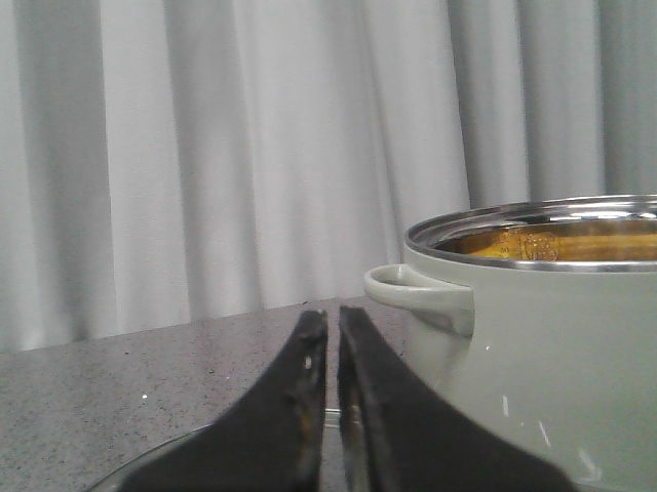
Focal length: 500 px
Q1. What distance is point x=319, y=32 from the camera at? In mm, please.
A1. ~664 mm.

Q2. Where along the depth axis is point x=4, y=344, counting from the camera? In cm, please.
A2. ~64.1 cm.

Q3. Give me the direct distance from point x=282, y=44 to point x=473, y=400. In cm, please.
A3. ~53.5 cm.

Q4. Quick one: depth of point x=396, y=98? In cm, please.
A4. ~71.7 cm.

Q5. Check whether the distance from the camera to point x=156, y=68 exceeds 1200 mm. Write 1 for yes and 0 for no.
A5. 0

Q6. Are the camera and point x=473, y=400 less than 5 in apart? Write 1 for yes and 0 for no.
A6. 0

